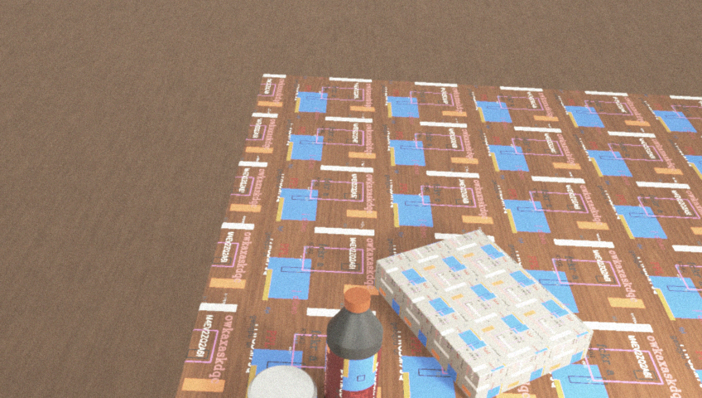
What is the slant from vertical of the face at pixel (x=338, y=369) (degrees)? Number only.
0
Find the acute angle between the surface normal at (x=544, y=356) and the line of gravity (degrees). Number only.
90
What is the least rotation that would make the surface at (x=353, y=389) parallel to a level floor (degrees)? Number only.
90
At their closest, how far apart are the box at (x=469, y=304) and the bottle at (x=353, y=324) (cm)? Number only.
10.4
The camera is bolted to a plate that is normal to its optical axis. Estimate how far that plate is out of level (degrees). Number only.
56
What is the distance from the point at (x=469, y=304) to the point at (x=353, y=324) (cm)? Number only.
24.3
